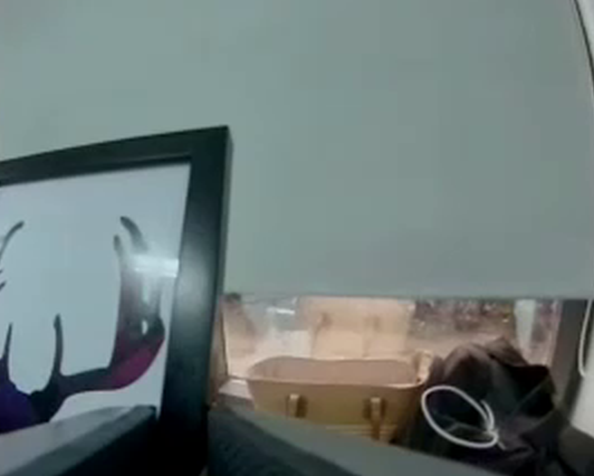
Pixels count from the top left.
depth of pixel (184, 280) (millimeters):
120
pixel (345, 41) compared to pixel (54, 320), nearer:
pixel (54, 320)
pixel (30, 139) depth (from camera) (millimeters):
820
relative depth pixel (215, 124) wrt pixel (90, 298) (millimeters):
573
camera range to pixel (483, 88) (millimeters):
574
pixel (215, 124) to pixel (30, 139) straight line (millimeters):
675
